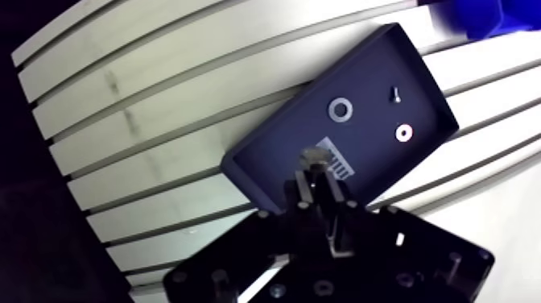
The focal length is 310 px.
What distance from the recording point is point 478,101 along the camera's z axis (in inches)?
11.05

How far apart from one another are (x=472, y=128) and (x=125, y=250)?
1.469 ft

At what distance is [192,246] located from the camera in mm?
350

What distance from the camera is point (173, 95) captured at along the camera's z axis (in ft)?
0.946

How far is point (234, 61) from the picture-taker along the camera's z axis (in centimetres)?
27.6

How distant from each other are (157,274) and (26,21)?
38.0 cm

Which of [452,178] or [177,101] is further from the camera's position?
[452,178]

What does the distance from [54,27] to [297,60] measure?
0.868ft

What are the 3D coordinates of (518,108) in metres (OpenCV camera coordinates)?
(0.328, -0.058, 0.284)

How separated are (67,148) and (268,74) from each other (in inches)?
9.57

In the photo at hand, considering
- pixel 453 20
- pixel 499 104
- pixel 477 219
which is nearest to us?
pixel 453 20

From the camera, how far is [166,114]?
29.5 cm

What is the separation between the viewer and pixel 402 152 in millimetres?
297

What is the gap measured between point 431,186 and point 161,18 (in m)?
0.343

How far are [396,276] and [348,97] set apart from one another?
0.223 m

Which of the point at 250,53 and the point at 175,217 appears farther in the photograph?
the point at 175,217

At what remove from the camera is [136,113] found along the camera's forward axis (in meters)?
0.295

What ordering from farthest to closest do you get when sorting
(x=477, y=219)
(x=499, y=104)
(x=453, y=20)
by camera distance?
(x=477, y=219), (x=499, y=104), (x=453, y=20)

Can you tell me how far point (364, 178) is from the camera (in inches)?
12.09

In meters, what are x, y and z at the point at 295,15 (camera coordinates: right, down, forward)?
(0.034, -0.127, 0.260)

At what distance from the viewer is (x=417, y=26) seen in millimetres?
258

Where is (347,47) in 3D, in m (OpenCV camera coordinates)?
(0.083, -0.100, 0.269)
